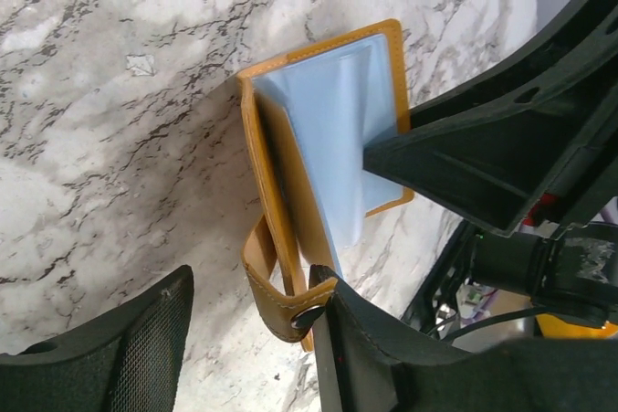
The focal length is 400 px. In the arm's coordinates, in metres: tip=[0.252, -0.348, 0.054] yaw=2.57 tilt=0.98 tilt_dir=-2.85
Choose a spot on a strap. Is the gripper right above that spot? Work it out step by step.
Strap: pixel (278, 306)
Going straight down, the gripper lands at: (189, 252)
Gap right in the image ≈ -0.011 m, after correcting for the viewing angle (in raw pixels, the point is right of the landing spot)
Gap up in the image ≈ -0.002 m
Image right, in the arm's axes = (cos(yaw), sin(yaw)) = (cos(2.57), sin(2.57)) = (-0.841, 0.541)
Image up, in the arm's axes = (-sin(yaw), cos(yaw)) = (-0.541, -0.841)
Move = gap right × image right + gap up × image up = -0.011 × (-0.841, 0.541) + (-0.002) × (-0.541, -0.841) = (0.010, -0.004) m
Target = tip + move = (0.252, -0.348) + (0.010, -0.004) = (0.262, -0.352) m
Distance to move = √(0.010² + (-0.004)²) = 0.011 m
Lined up (within 0.02 m)? 0.011 < 0.02, so yes
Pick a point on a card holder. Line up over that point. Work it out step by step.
Card holder: pixel (324, 93)
Going straight down, the gripper lands at: (189, 252)
Gap right in the image ≈ 0.053 m
Gap up in the image ≈ 0.071 m
Image right, in the arm's axes = (cos(yaw), sin(yaw)) = (cos(2.57), sin(2.57)) = (-0.841, 0.541)
Image up, in the arm's axes = (-sin(yaw), cos(yaw)) = (-0.541, -0.841)
Move = gap right × image right + gap up × image up = 0.053 × (-0.841, 0.541) + 0.071 × (-0.541, -0.841) = (-0.083, -0.031) m
Target = tip + move = (0.252, -0.348) + (-0.083, -0.031) = (0.169, -0.379) m
Distance to move = √((-0.083)² + (-0.031)²) = 0.089 m
Lined up before the move (within 0.02 m)? 0.089 ≥ 0.02, so no
